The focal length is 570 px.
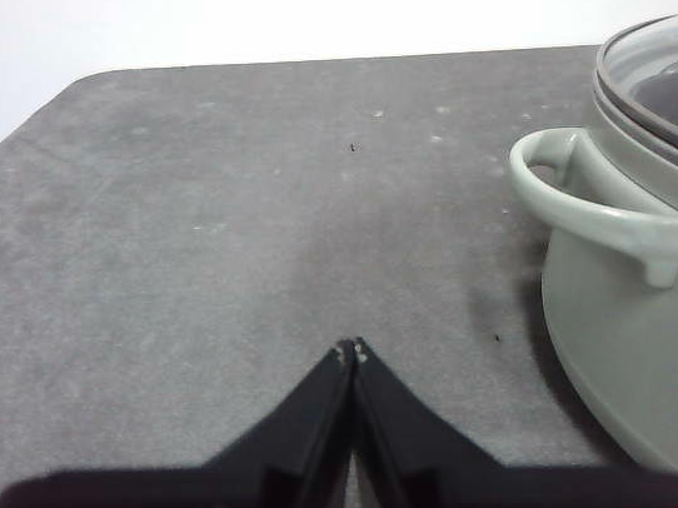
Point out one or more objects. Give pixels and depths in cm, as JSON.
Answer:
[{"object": "table", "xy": [230, 219], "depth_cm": 41.5}]

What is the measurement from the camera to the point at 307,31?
0.723m

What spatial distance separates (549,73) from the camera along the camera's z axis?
643 millimetres

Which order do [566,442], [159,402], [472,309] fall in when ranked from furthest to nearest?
[472,309] > [159,402] > [566,442]

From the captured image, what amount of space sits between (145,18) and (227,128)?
263 millimetres

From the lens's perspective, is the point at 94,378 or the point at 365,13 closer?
the point at 94,378

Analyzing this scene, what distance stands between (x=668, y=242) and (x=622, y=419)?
3.15 inches

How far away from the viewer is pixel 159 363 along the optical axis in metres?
0.299

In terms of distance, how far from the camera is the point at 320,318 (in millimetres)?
321

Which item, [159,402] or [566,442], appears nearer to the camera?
[566,442]

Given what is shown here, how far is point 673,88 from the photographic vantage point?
0.266 meters

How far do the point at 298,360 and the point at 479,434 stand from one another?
3.81 inches

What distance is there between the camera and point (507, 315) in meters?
0.313

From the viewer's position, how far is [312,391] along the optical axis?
103 millimetres

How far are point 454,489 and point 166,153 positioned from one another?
20.05 inches

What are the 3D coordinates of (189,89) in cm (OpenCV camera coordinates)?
(-17.6, -19.4, 67.1)

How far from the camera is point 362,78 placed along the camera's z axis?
66.8 cm

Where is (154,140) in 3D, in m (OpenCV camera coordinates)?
(-0.176, -0.108, 0.546)
